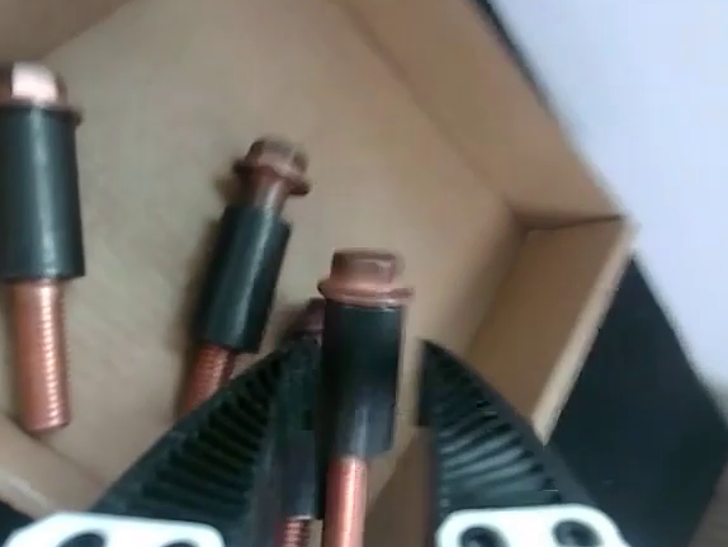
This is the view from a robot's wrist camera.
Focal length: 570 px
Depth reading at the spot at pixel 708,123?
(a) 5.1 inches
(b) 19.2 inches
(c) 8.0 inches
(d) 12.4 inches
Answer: c
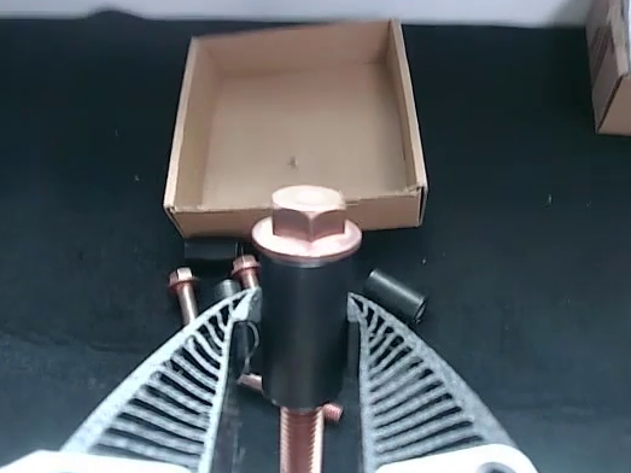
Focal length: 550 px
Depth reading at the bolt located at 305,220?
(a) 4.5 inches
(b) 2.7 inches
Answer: a
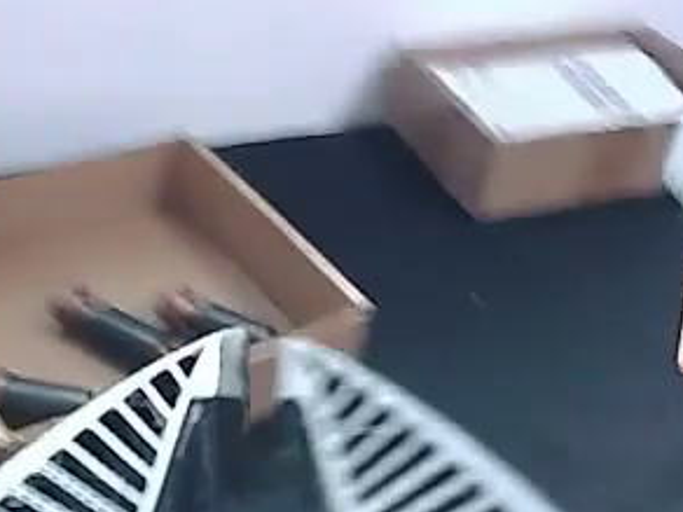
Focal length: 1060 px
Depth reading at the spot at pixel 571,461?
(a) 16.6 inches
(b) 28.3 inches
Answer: a
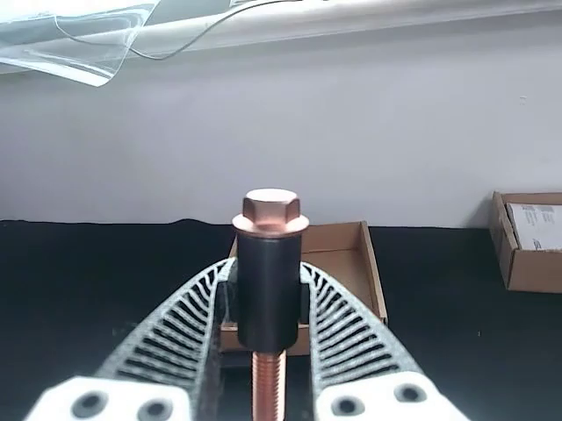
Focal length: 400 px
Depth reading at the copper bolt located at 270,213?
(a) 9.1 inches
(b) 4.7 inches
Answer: b
